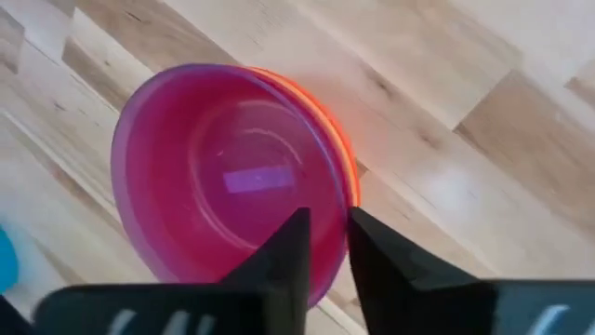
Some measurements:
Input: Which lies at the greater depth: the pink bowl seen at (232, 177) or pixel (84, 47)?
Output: Pixel (84, 47)
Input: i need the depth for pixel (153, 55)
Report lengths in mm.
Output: Roughly 209 millimeters
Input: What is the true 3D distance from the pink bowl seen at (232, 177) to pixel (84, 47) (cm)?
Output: Roughly 17.9 centimeters
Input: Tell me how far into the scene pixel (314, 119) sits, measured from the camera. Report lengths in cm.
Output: Roughly 11.2 centimeters
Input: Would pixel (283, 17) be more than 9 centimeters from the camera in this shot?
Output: Yes
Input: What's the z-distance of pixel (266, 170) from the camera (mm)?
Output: Roughly 151 millimeters
